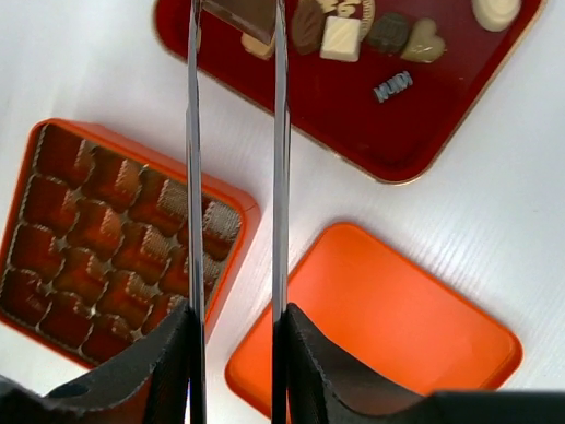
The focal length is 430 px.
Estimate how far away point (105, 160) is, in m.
0.339
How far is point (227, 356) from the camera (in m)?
0.390
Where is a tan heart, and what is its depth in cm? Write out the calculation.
Pixel: (425, 46)
Edges: (409, 36), (444, 50)
Size in the image = √((444 - 409)² + (50 - 36)²) = 38 px
Physical size ≈ 2.6 cm
Distance from the camera = focal length · physical size / size in the image = 430 · 2.6 / 38 = 29.4 cm
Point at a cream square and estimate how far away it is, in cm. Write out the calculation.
Pixel: (343, 32)
Edges: (324, 37), (360, 41)
Size in the image = √((360 - 324)² + (41 - 37)²) = 36 px
Physical size ≈ 2.5 cm
Distance from the camera = focal length · physical size / size in the image = 430 · 2.5 / 36 = 29.9 cm
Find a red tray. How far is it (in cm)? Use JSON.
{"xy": [393, 139], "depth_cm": 32.0}
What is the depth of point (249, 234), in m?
0.321
